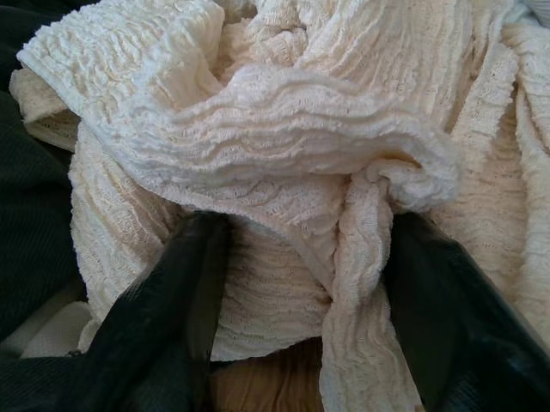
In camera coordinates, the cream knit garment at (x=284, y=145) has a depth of 66 mm.
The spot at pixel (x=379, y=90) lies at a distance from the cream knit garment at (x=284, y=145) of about 33 mm.
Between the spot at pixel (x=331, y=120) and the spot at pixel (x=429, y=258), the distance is 33 mm.
